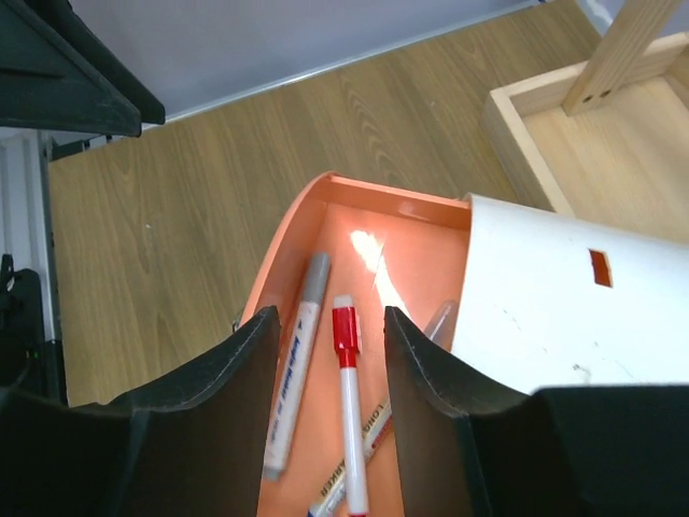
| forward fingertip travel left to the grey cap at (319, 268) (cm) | 7 |
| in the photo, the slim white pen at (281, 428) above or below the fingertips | below |
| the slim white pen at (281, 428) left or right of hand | left |
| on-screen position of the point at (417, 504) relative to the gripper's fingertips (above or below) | below |
